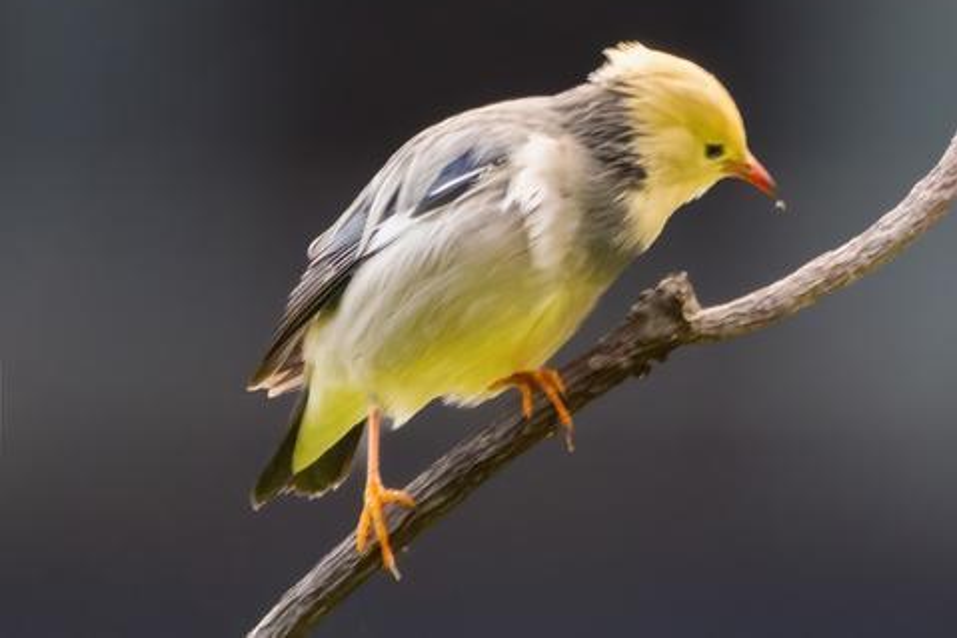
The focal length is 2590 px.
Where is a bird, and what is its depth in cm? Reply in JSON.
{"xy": [484, 263], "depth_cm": 72.5}
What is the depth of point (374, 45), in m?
0.977
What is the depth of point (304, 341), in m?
0.765
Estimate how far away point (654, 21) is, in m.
0.974
